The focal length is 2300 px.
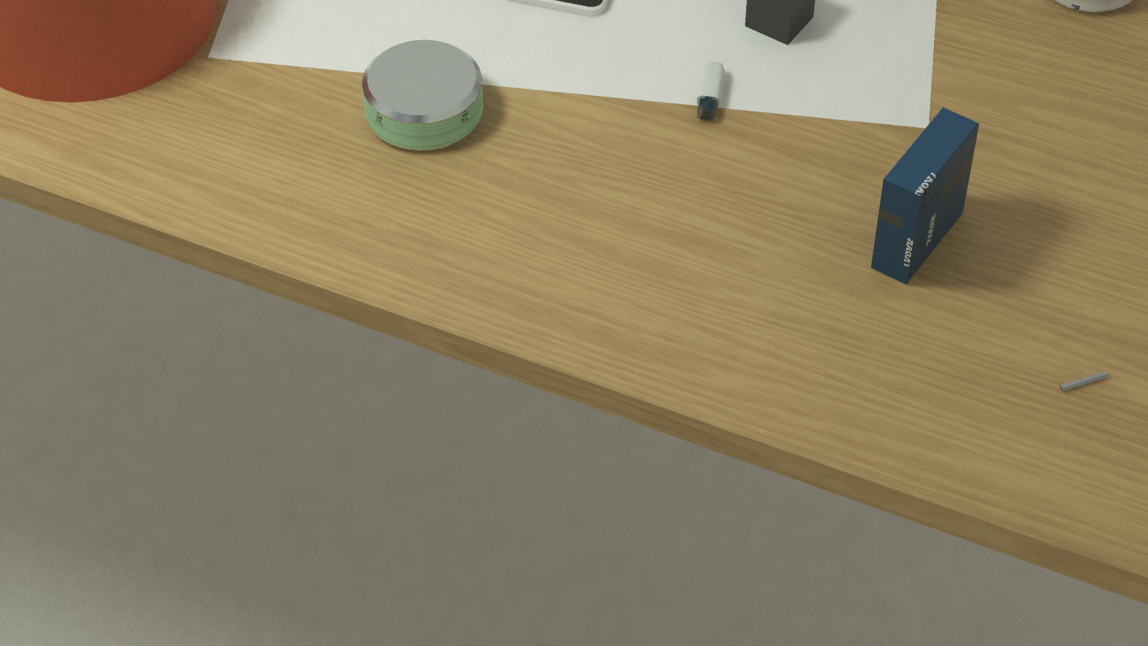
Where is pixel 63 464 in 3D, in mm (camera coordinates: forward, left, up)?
(2325, 517, -143)

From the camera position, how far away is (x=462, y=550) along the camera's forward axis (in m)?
2.25

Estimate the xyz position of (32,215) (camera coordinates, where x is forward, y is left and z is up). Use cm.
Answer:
(254.8, 60.1, 12.0)

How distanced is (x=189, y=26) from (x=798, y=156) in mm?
450

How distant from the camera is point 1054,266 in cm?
155.1

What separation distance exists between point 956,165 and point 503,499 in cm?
88.9

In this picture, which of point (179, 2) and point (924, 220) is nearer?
point (924, 220)

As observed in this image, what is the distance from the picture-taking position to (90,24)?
1.60m

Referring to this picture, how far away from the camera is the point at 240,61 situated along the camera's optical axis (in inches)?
66.32

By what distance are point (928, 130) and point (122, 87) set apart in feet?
1.90

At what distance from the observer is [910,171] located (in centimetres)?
148.7

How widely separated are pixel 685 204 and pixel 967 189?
0.633ft

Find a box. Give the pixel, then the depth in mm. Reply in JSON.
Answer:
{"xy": [924, 195], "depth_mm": 1482}

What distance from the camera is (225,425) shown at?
2.36 meters

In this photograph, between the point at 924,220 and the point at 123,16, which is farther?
the point at 123,16

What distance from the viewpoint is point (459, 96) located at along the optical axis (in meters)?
1.61

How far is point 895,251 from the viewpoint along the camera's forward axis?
1524 millimetres
